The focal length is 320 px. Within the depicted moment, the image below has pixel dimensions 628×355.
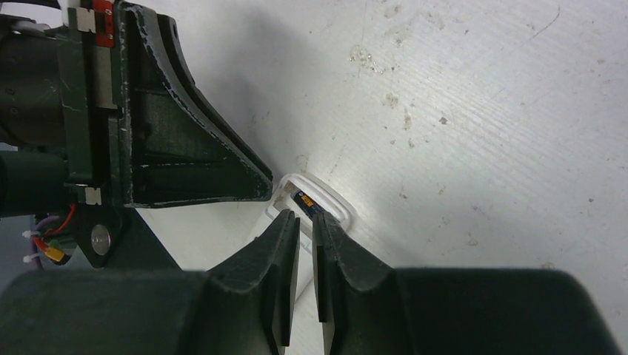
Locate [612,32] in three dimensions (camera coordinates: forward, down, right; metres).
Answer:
(0.154, -0.070, 0.146)

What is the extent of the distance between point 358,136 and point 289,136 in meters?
0.051

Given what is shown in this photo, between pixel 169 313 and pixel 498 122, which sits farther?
pixel 498 122

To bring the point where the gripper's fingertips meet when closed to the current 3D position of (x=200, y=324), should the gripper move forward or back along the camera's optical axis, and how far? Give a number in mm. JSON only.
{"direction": "back", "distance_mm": 112}

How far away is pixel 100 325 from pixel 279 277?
2.44 inches

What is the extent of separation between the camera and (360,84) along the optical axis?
0.209m

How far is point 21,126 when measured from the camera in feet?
0.507

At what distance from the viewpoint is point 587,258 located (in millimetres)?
159

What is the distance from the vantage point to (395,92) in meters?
0.199

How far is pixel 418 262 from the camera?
19.4cm

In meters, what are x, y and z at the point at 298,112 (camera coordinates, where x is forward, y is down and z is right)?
(0.228, -0.046, -0.009)

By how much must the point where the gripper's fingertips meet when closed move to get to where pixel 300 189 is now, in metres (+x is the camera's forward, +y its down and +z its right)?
(0.065, -0.010, -0.005)

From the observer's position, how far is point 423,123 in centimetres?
19.2

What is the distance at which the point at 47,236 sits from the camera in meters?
0.339

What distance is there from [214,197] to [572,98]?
0.656 ft

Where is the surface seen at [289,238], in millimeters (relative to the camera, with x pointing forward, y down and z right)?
(118, 23, -8)

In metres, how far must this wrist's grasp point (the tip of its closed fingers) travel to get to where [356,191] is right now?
0.069

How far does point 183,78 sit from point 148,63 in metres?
0.032

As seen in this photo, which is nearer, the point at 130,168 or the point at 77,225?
the point at 130,168

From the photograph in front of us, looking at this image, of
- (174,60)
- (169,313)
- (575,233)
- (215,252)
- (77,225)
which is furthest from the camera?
(77,225)

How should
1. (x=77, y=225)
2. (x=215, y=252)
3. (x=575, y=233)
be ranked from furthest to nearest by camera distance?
(x=77, y=225), (x=215, y=252), (x=575, y=233)

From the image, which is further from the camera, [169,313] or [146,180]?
[146,180]

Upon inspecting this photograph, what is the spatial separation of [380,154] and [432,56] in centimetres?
6.6

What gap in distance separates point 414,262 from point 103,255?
0.973 feet

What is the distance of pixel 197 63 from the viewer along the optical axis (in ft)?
0.886

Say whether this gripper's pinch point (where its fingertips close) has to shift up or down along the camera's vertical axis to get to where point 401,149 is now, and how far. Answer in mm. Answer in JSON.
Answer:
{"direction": "up", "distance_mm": 35}

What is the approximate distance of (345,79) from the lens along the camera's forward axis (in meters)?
0.213
